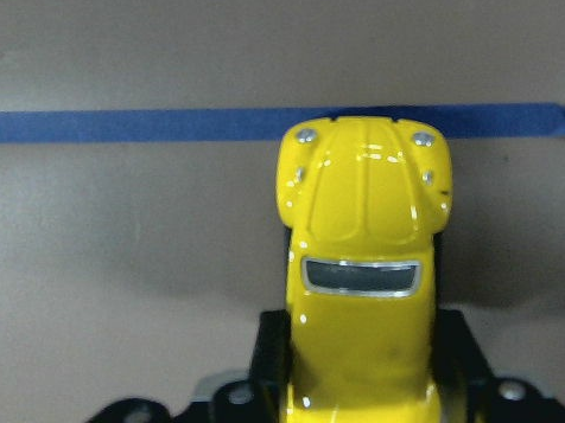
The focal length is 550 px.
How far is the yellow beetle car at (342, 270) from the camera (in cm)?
13.9
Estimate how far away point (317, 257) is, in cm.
13.9
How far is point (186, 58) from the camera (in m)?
0.172
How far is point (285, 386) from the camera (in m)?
0.131
